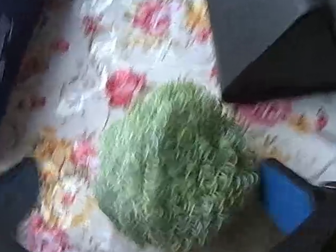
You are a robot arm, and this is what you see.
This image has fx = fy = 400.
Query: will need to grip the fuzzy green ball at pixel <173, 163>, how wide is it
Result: 2.2 inches
